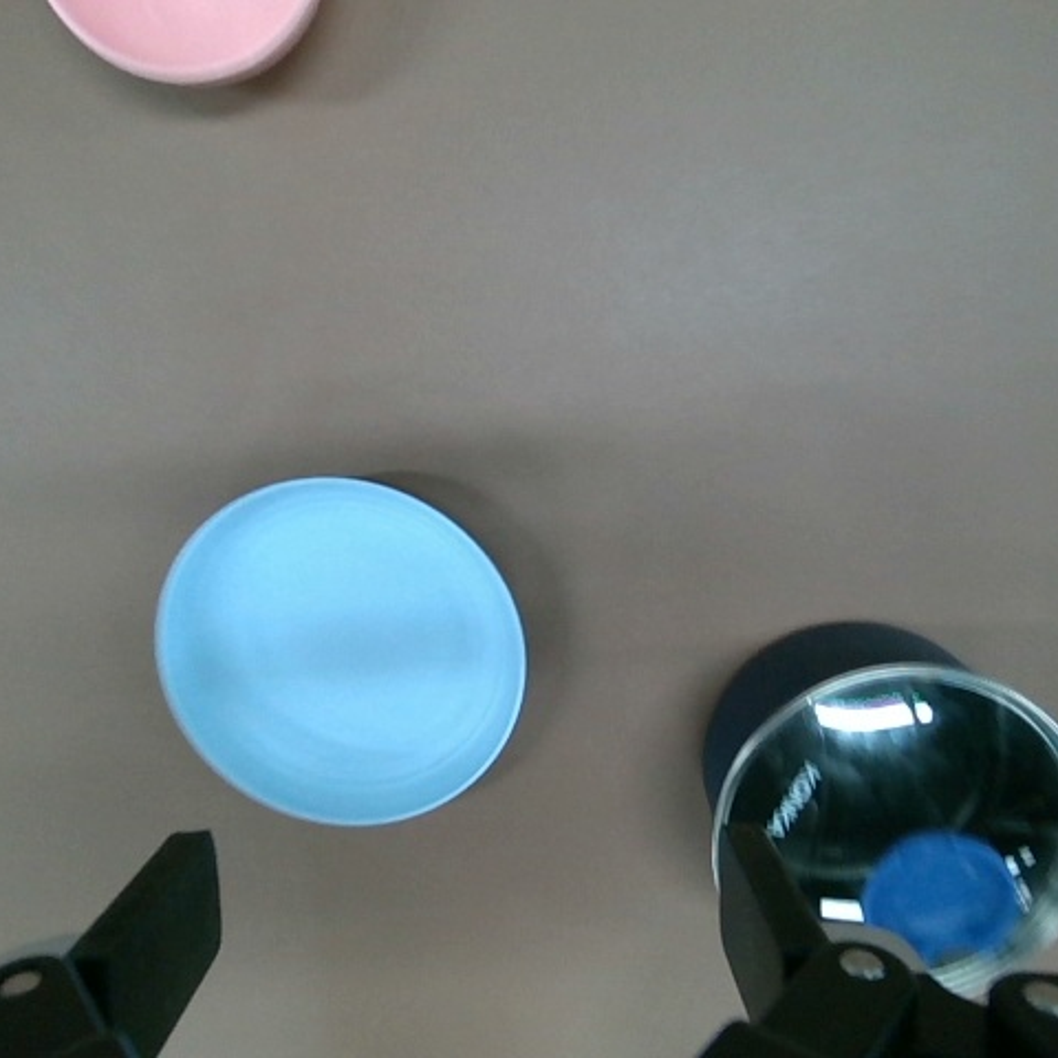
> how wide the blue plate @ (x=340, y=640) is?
I'd estimate 19.8 cm.
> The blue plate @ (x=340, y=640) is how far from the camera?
Its depth is about 47.8 cm.
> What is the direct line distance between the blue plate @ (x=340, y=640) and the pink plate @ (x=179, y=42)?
About 30.9 cm apart.
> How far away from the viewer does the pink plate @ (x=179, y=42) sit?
The camera is 40.1 cm from the pink plate @ (x=179, y=42).
